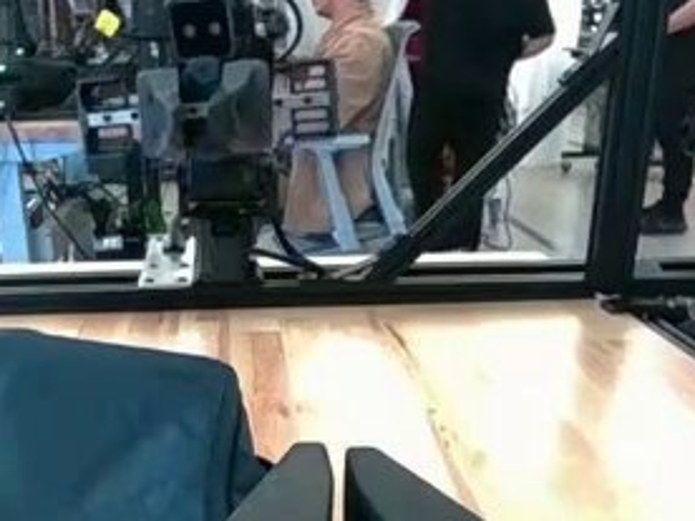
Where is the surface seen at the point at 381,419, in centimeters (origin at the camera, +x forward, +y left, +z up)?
(54.6, -2.2, -10.7)

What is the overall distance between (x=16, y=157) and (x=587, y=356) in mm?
1877

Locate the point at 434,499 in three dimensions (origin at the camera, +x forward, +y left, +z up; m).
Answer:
(0.085, -0.009, -0.025)

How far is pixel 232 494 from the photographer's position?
0.329 metres

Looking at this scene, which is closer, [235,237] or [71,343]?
[71,343]

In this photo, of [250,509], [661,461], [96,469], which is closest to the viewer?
[250,509]

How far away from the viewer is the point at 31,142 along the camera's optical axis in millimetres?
2156

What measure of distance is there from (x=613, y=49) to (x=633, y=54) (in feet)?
0.059

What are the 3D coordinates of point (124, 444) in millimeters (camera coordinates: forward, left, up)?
(342, 97, -80)

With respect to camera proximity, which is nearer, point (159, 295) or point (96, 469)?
point (96, 469)

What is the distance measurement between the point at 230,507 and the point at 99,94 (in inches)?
14.17

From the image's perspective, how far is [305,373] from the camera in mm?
617

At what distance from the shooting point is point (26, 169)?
2.309m

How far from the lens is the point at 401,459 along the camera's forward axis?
19.34 inches

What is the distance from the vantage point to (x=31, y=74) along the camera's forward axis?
7.423 feet

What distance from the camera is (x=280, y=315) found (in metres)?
0.753

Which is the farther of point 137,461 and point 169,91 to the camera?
point 169,91

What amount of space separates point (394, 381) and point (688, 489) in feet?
0.705

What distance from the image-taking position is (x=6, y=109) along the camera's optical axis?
7.163ft

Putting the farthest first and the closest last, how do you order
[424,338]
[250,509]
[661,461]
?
[424,338]
[661,461]
[250,509]

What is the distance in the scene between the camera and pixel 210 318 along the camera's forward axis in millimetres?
742

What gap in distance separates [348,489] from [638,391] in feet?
1.824

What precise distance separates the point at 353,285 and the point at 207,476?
0.480 meters
